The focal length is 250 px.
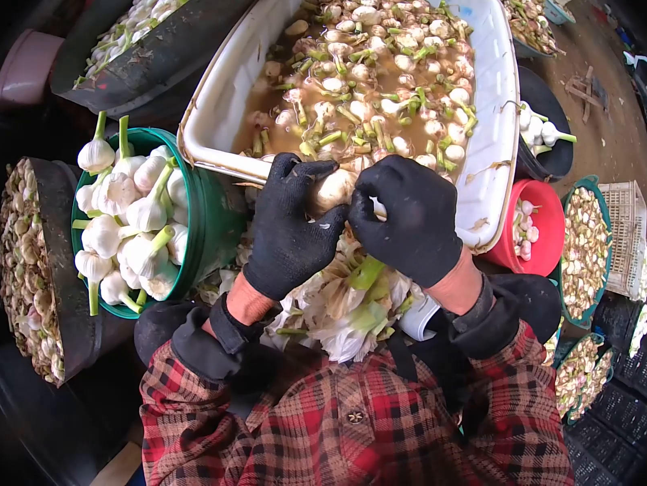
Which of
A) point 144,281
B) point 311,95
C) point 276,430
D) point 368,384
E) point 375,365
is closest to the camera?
point 276,430

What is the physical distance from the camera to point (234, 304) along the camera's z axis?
209mm

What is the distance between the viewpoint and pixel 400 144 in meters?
0.42

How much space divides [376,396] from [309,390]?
7.7cm

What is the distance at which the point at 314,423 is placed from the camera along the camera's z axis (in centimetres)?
20.9

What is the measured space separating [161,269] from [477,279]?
1.269 feet

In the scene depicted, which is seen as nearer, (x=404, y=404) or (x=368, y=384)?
(x=404, y=404)

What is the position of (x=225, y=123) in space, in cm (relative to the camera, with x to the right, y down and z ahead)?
(-16.4, -20.1, 36.0)

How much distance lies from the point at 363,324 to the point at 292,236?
220 mm

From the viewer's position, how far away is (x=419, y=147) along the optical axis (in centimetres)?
42.8

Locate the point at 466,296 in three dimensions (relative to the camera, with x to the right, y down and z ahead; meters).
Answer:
(0.134, 0.049, 0.202)

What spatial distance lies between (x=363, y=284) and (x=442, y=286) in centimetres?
16.6

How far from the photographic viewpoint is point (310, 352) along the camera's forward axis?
386mm

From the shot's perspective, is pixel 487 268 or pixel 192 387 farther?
pixel 487 268

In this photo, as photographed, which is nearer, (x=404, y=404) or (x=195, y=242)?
(x=404, y=404)

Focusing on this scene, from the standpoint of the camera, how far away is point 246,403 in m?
0.30

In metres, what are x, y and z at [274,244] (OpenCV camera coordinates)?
(-0.039, 0.001, 0.197)

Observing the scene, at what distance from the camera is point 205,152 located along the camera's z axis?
29.4 cm

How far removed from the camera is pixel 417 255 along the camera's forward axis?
183mm

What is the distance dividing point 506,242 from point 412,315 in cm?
27.9

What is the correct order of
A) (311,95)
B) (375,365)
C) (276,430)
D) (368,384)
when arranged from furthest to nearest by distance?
(311,95) → (375,365) → (368,384) → (276,430)

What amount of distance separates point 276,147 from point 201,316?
319mm

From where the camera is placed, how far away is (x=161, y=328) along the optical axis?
236mm
